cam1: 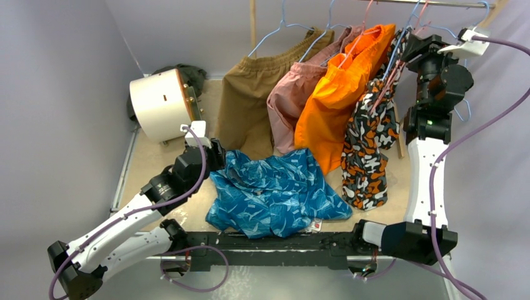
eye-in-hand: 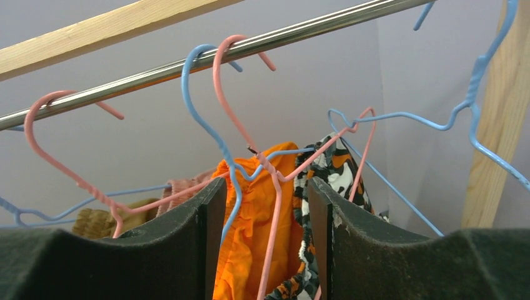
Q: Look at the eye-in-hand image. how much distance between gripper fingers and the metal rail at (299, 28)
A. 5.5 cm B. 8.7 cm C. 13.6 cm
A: B.
